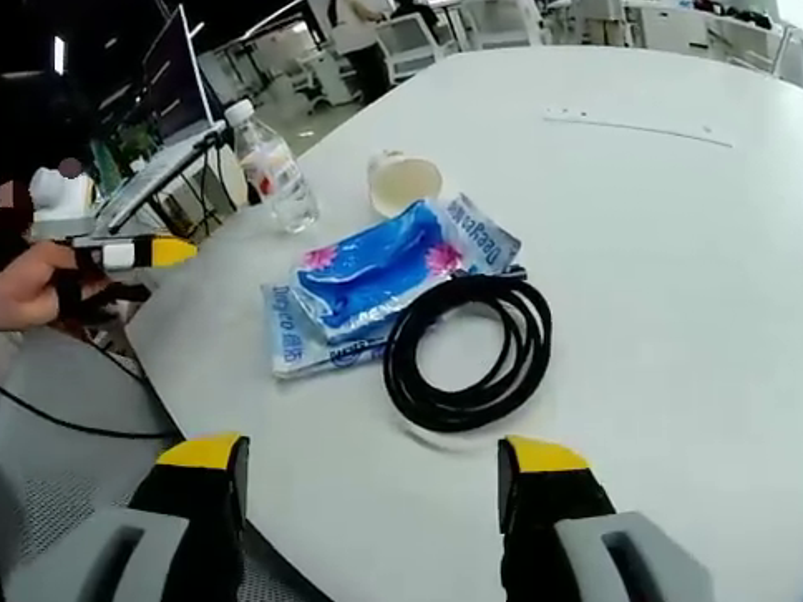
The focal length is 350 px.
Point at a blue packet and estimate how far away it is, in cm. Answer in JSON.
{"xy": [352, 284], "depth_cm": 28.3}
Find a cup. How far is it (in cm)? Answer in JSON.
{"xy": [403, 179], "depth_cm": 35.0}
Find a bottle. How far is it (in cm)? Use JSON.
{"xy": [271, 168], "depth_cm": 37.4}
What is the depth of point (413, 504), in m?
0.164
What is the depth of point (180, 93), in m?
0.530
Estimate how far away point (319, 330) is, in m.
0.274
